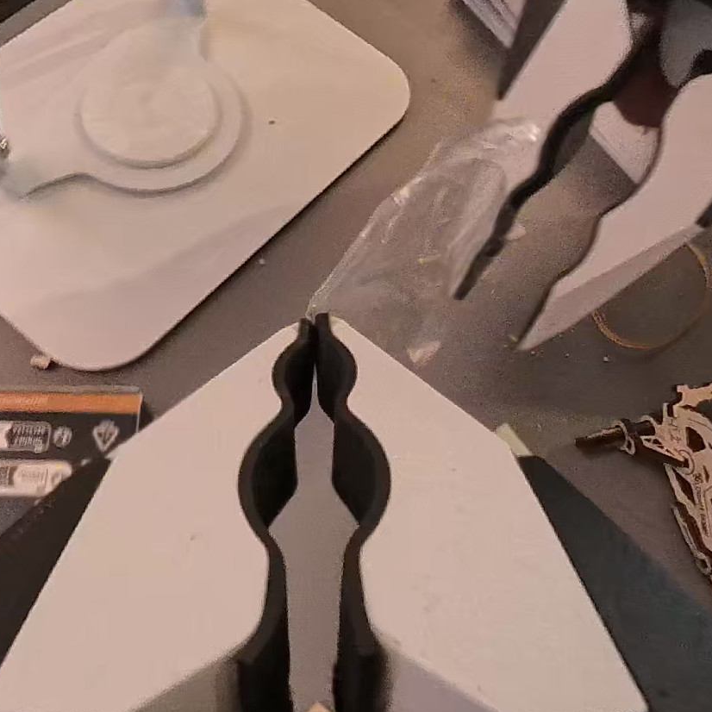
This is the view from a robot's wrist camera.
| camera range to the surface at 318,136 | 34.1 cm |
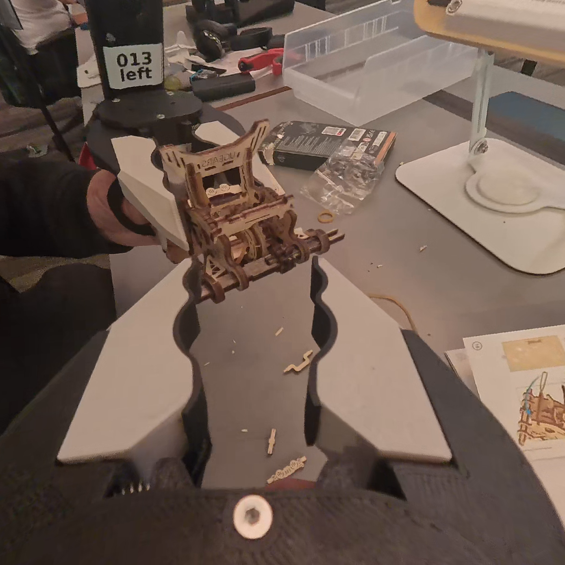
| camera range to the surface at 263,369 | 29.3 cm |
